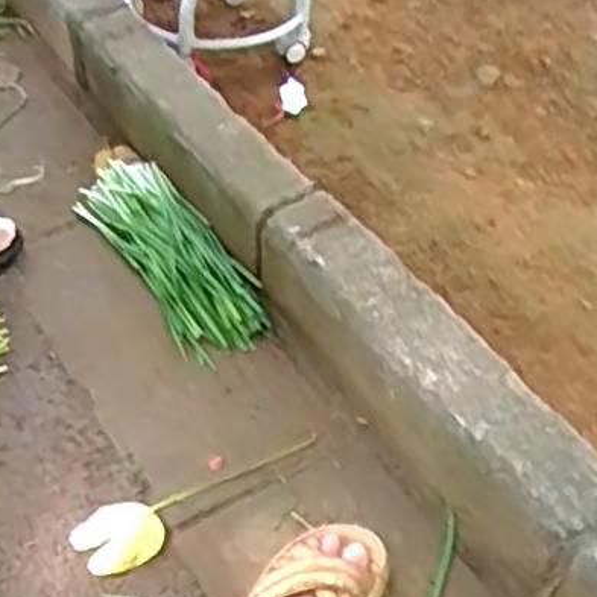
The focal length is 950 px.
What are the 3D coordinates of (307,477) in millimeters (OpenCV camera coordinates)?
(9, 187, 982)

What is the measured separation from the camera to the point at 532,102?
4.838ft

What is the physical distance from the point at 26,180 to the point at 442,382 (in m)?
0.699

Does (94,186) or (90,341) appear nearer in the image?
(90,341)

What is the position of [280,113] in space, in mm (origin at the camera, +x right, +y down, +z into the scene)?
(-28, -259, 1357)

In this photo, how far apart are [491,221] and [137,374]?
0.496 m

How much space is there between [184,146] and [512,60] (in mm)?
598

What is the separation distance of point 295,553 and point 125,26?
79.8 centimetres

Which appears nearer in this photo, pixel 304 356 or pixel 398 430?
pixel 398 430

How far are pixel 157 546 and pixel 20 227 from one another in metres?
0.512

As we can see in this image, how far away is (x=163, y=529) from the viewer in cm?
94.0

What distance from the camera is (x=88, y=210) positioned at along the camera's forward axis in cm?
123.5

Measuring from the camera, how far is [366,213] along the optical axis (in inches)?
50.93

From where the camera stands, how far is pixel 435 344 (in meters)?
0.961

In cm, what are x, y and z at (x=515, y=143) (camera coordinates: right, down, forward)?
(30.2, -21.5, 139.2)

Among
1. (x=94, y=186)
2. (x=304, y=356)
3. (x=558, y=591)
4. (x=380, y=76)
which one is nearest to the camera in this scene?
(x=558, y=591)

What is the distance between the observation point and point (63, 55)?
56.98 inches

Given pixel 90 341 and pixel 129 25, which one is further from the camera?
pixel 129 25

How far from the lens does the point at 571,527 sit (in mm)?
811

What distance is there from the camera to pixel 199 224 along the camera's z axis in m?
1.180

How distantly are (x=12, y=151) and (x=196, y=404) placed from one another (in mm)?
547

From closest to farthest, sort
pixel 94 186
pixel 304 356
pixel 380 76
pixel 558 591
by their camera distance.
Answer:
1. pixel 558 591
2. pixel 304 356
3. pixel 94 186
4. pixel 380 76

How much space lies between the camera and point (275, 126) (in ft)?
4.455
